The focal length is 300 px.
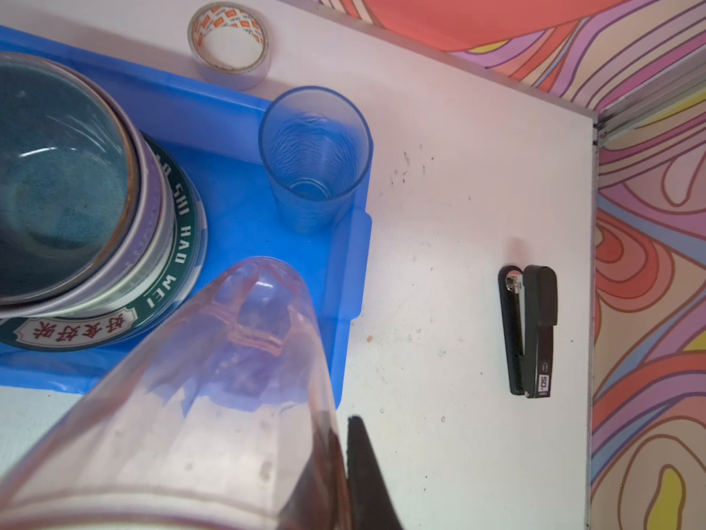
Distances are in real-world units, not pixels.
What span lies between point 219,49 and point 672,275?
63.9cm

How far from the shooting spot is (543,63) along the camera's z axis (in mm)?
460

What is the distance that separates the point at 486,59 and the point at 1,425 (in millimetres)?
713

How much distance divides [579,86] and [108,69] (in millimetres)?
624

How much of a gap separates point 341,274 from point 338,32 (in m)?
0.33

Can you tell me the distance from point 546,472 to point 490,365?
0.14m

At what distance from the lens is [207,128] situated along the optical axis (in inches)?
11.36

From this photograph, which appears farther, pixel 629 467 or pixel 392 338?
pixel 629 467

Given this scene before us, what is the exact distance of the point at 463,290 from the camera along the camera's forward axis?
391 mm

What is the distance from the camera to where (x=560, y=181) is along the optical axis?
1.498 ft

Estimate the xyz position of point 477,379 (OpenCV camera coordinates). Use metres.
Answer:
(0.154, 0.134, 0.378)

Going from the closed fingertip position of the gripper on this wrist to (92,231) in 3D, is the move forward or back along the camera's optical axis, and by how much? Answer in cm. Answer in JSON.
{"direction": "forward", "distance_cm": 12.7}

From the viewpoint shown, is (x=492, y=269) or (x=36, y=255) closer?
(x=36, y=255)

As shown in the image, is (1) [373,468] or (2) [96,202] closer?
(1) [373,468]

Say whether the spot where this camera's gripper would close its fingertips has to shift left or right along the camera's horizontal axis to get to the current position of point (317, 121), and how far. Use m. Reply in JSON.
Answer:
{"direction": "left", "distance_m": 0.026}

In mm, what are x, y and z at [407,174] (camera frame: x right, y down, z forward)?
(70, -112, 395)

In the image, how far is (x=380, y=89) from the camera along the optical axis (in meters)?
0.40

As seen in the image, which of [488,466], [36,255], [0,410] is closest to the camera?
[36,255]

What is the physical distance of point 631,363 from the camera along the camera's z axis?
0.43 m

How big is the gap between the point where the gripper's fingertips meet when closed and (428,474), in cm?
32.1

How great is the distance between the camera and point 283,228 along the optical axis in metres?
0.34

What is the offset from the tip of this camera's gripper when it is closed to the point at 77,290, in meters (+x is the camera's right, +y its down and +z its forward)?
(-0.163, -0.035, 0.079)

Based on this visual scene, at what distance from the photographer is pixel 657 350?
1.334 feet

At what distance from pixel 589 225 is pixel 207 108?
0.53m

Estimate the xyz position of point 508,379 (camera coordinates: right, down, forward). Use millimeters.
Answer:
(197, 137, 389)

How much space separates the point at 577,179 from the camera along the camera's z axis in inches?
18.31

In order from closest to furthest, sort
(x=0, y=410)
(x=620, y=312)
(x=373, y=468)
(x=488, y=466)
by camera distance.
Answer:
(x=373, y=468) → (x=0, y=410) → (x=488, y=466) → (x=620, y=312)
